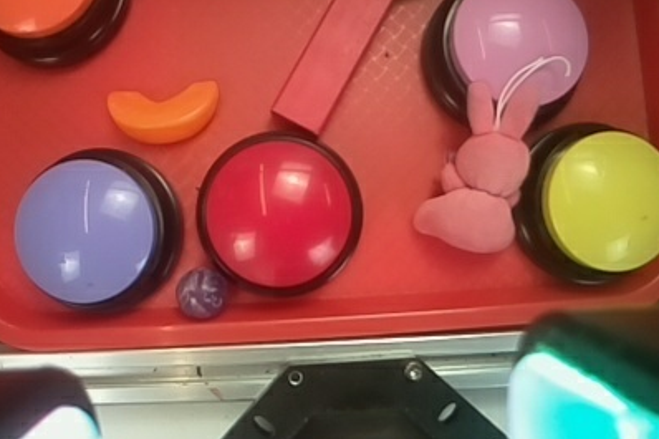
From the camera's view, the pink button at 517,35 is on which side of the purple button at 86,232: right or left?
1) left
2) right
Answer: 2) right
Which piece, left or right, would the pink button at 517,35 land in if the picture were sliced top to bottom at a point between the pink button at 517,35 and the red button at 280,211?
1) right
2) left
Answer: 1) right
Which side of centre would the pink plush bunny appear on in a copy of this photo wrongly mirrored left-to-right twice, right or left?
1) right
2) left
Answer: 1) right
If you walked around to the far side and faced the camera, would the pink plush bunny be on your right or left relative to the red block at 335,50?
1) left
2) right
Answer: 1) left
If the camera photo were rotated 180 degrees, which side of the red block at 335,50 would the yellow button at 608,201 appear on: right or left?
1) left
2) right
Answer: 1) left
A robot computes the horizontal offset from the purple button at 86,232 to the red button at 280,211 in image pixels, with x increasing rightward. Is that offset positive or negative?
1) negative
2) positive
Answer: 2) positive
